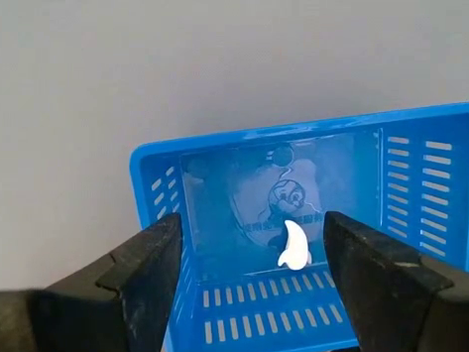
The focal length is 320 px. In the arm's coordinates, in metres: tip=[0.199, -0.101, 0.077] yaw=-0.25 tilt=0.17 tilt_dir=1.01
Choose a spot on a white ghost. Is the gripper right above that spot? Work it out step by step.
White ghost: at (293, 246)
Going straight down, the gripper lands at: (230, 181)
Offset right in the image ≈ 0.038 m
Offset up in the image ≈ -0.041 m
Image right, in the arm's axes = (cos(yaw), sin(yaw)) = (cos(-0.25), sin(-0.25)) = (0.969, -0.247)
Image up, in the arm's axes = (-sin(yaw), cos(yaw)) = (0.247, 0.969)
Move = offset right · image right + offset up · image up = 0.038 · (0.969, -0.247) + (-0.041) · (0.247, 0.969) = (0.027, -0.049) m
Target = tip + move = (0.199, -0.101) + (0.027, -0.049) = (0.226, -0.150) m
Length of the move = √(0.027² + (-0.049)²) = 0.056 m
Lined up (within 0.02 m)? 0.056 ≥ 0.02, so no
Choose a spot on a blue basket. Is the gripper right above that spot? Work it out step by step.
Blue basket: at (422, 170)
Going straight down, the gripper lands at: (230, 181)
Offset right in the image ≈ 0.099 m
Offset up in the image ≈ 0.011 m
Image right, in the arm's axes = (cos(yaw), sin(yaw)) = (cos(-0.25), sin(-0.25)) = (0.969, -0.247)
Image up, in the arm's axes = (-sin(yaw), cos(yaw)) = (0.247, 0.969)
Move = offset right · image right + offset up · image up = 0.099 · (0.969, -0.247) + 0.011 · (0.247, 0.969) = (0.099, -0.014) m
Target = tip + move = (0.199, -0.101) + (0.099, -0.014) = (0.298, -0.115) m
Length of the move = √(0.099² + (-0.014)²) = 0.100 m
Lined up (within 0.02 m)? 0.100 ≥ 0.02, so no
